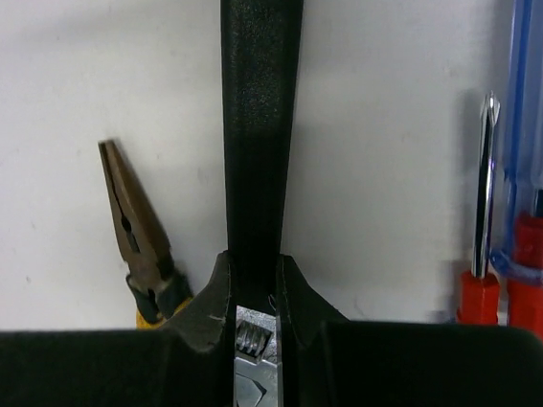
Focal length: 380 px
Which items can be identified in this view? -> The view contains a pair of pliers, an adjustable wrench with a black handle, red-handled screwdrivers, a translucent blue plastic container and the black gripper fingers.
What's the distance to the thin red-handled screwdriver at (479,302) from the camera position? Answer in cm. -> 11.5 cm
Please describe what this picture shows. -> The picture shows a black gripper positioned over a black-handled adjustable wrench on a pale surface, with pliers to the left and red-handled screwdrivers beside a translucent blue container to the right.
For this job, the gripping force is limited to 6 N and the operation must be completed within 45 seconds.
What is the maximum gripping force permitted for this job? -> The maximum permitted gripping force is 6 N.
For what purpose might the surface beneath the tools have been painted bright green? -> The surface is not bright green; it is white or pale grey.
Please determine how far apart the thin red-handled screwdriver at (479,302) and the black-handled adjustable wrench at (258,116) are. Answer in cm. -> 8.9 cm
